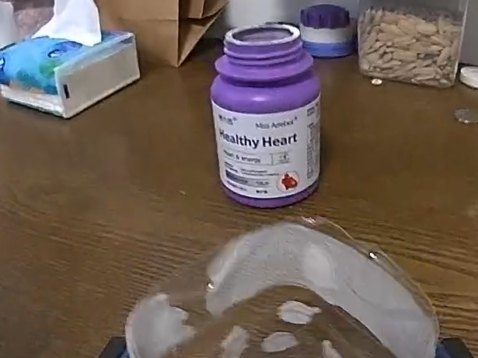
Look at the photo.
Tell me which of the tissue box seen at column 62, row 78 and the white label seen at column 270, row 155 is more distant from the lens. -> The tissue box, by depth.
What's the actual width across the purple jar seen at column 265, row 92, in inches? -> About 2 inches.
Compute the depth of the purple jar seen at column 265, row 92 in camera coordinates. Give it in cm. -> It's about 25 centimeters away.
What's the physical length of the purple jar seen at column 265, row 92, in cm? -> That's around 11 centimeters.
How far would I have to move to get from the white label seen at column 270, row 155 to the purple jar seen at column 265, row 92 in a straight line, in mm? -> roughly 37 millimeters
